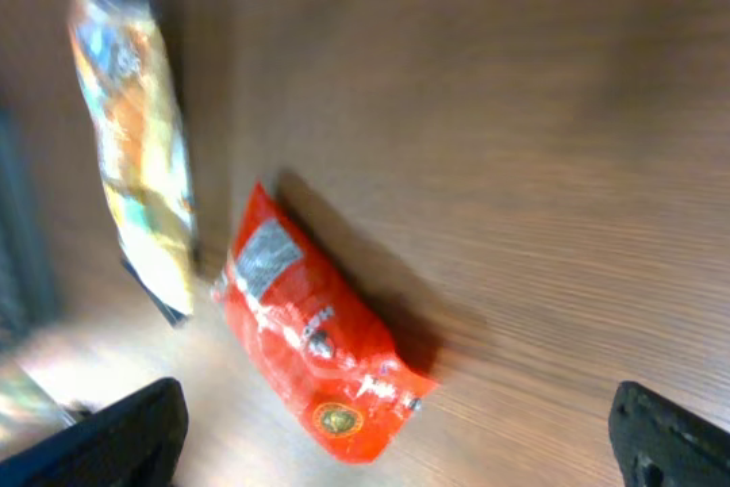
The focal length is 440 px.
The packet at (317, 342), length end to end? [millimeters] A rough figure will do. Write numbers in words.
One hundred fifty-four millimetres.
